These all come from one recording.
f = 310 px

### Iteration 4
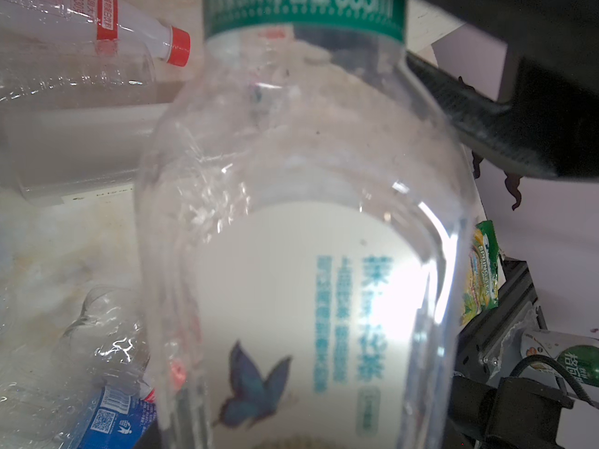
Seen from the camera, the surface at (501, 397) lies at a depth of fourteen inches.

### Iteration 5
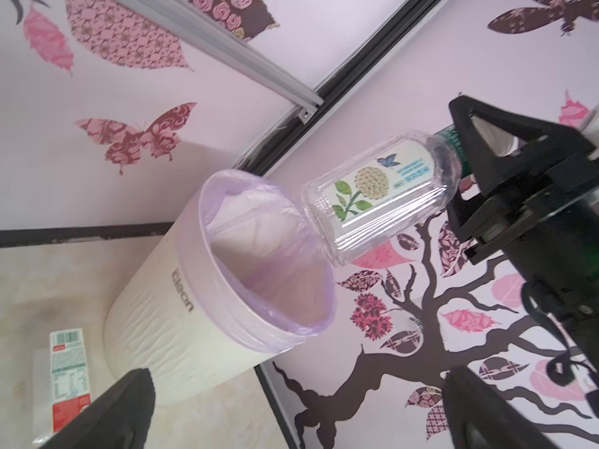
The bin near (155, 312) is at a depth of sixteen inches.
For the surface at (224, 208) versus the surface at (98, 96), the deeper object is the surface at (224, 208).
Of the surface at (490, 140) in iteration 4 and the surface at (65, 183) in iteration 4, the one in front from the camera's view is the surface at (490, 140) in iteration 4.
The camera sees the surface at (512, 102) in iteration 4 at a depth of three inches.

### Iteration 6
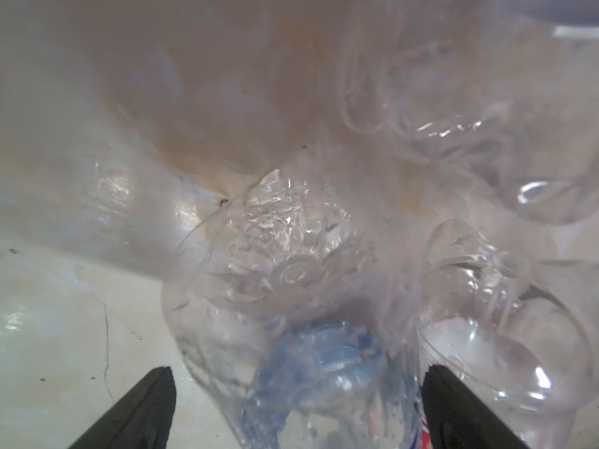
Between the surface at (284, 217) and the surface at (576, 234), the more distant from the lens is the surface at (576, 234).

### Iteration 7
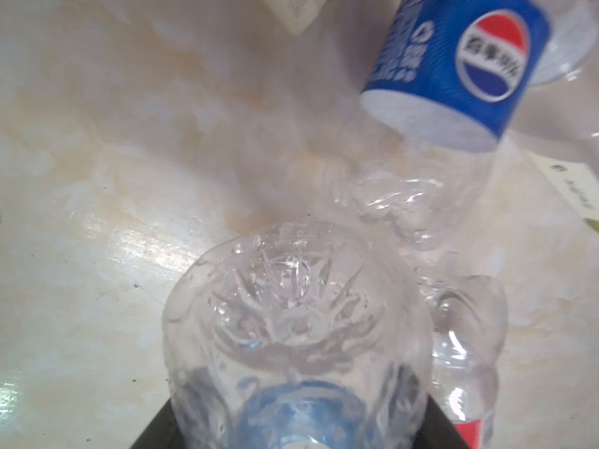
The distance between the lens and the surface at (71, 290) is six inches.
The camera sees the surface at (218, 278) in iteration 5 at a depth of thirteen inches.

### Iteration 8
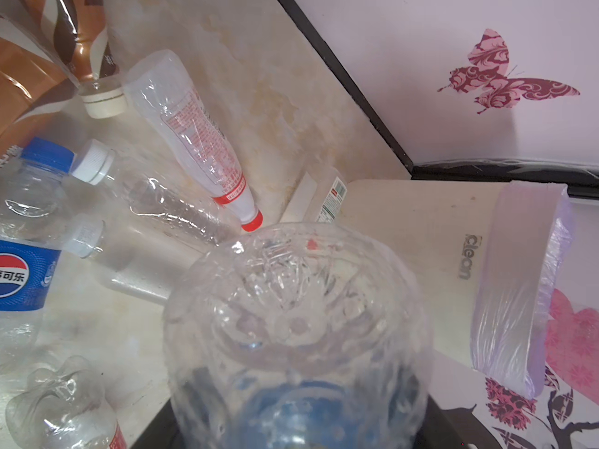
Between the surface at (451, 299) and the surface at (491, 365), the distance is three inches.
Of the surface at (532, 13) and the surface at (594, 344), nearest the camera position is the surface at (532, 13).
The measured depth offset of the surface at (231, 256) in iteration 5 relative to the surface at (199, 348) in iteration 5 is nine inches.
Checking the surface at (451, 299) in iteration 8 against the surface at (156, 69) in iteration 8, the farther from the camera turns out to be the surface at (451, 299) in iteration 8.
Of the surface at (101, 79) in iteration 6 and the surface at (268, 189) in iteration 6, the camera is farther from the surface at (268, 189) in iteration 6.
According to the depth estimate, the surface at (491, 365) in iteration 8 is fifteen inches from the camera.
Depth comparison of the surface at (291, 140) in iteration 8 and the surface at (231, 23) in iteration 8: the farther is the surface at (291, 140) in iteration 8.
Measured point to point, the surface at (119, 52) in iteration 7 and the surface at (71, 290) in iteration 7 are four inches apart.
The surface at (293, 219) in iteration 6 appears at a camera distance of four inches.
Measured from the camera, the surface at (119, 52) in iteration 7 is five inches away.
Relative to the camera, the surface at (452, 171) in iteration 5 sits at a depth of nine inches.
